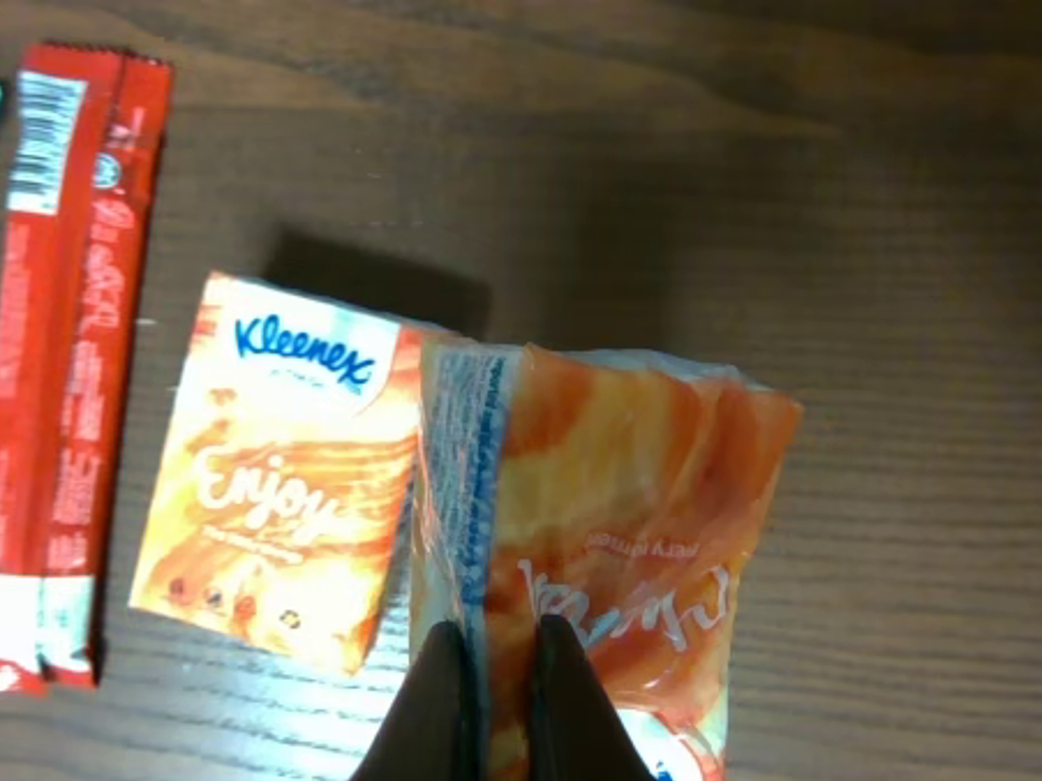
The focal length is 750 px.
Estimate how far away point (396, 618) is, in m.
0.183
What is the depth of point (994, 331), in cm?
17.1
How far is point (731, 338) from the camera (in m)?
0.174
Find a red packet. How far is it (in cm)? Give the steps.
Position in the image: (93, 91)
Endpoints: (22, 691), (98, 51)
Size in pixels = sqrt((98 - 22)^2 + (691 - 51)^2) = 644 px
True size: about 15.2 cm
Distance = focal length * true size / size in pixels = 750 * 15.2 / 644 = 17.7 cm
